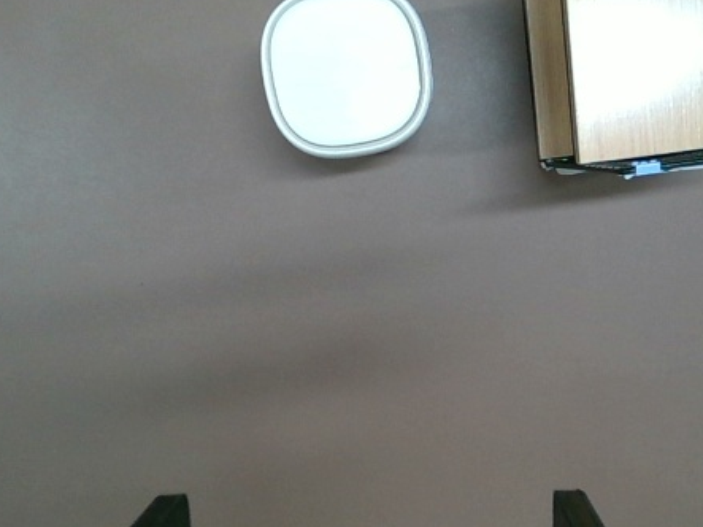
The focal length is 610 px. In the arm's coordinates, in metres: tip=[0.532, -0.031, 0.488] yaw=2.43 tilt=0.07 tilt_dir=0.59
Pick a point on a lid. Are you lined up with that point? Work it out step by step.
Lid: pixel (343, 45)
Going straight down, the gripper lands at: (417, 235)
Gap right in the image ≈ -0.052 m
Gap up in the image ≈ 0.169 m
Image right, in the arm's axes = (cos(yaw), sin(yaw)) = (cos(2.43), sin(2.43)) = (-0.757, 0.653)
Image up, in the arm's axes = (-sin(yaw), cos(yaw)) = (-0.653, -0.757)
Move = gap right · image right + gap up · image up = -0.052 · (-0.757, 0.653) + 0.169 · (-0.653, -0.757) = (-0.071, -0.162) m
Goal = tip + move = (0.532, -0.031) + (-0.071, -0.162) = (0.461, -0.193) m
Length of the move = √((-0.071)² + (-0.162)²) = 0.177 m
Lined up (within 0.02 m)? 0.177 ≥ 0.02, so no
